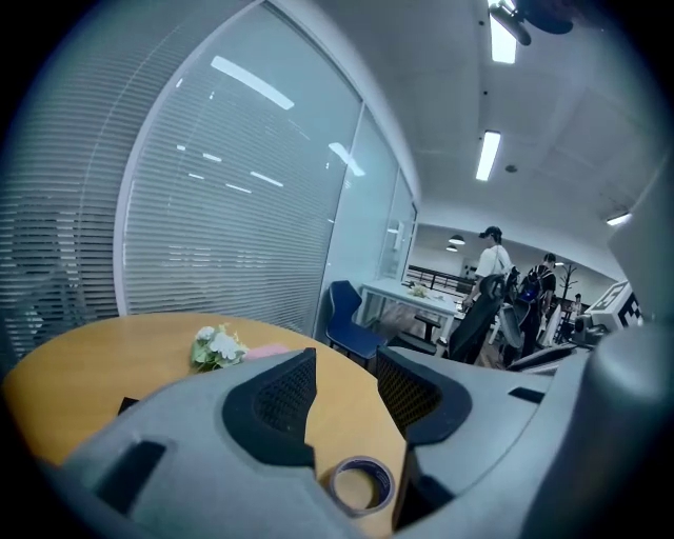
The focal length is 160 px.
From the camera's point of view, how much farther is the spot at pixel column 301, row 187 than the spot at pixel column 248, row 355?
49.0 cm
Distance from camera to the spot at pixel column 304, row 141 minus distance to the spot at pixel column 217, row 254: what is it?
17.1 cm
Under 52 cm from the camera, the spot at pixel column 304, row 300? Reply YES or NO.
NO
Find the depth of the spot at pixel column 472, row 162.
210.1 cm
